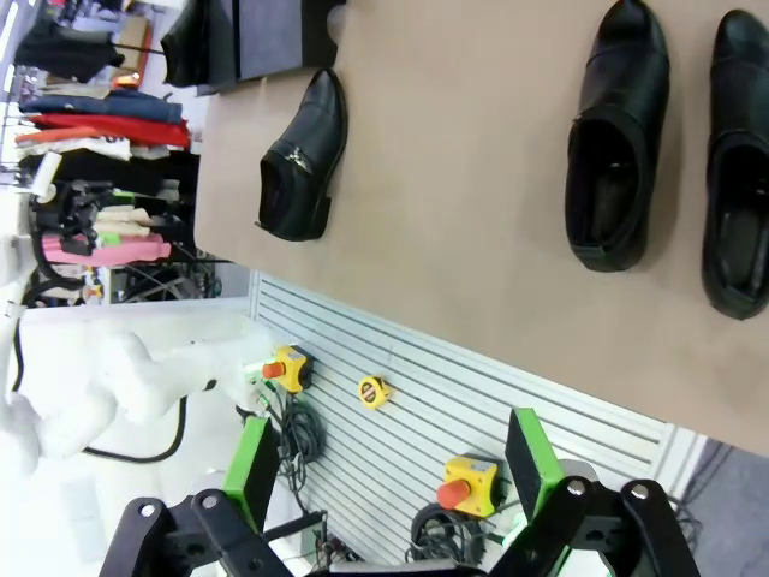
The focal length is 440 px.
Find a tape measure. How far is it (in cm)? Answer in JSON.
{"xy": [373, 390], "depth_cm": 80.2}
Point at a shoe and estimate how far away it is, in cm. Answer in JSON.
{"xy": [626, 84], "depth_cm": 29.1}
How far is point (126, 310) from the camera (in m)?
1.840
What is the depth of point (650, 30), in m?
0.293
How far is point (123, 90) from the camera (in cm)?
146.1
